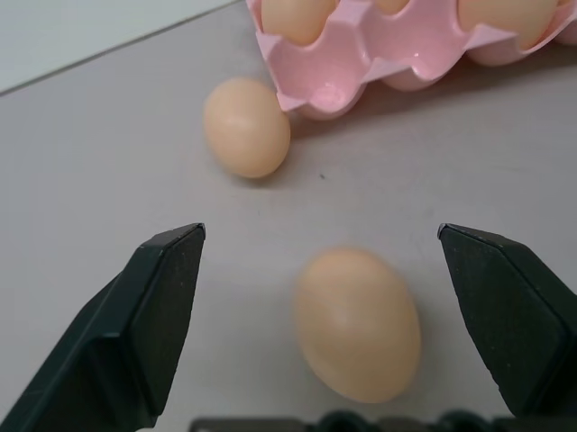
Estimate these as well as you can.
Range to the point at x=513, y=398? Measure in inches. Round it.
About 3 in.
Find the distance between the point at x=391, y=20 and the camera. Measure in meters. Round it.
About 0.17 m.
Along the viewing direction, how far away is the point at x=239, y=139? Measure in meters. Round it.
About 0.15 m.
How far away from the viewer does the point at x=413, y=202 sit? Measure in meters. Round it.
About 0.15 m.
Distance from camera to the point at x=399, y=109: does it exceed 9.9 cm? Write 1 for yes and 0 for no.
1
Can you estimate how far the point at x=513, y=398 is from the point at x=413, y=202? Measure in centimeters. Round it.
About 9 cm.
